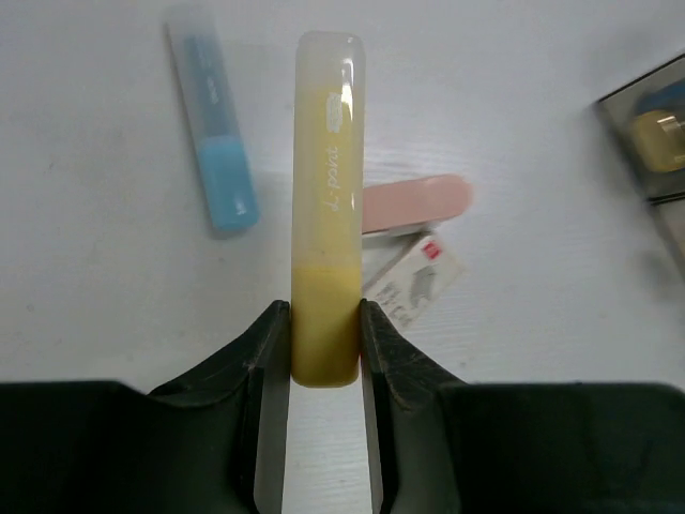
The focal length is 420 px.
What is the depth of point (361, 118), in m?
0.140
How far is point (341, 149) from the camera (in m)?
0.137
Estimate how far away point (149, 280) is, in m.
0.208
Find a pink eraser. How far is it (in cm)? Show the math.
Location: (417, 202)
Endpoints: (412, 180), (419, 225)
Size in pixels = √((419 − 412)² + (225 − 180)²) = 46 px
True size ≈ 2.2 cm
Depth = focal length × true size ÷ size in pixels = 420 × 2.2 ÷ 46 = 20.1 cm
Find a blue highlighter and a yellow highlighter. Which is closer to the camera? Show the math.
Blue highlighter: pixel (222, 160), depth ≈ 20.6 cm
Yellow highlighter: pixel (332, 61), depth ≈ 13.7 cm
Compare the depths: 13.7 < 20.6
Closer: yellow highlighter
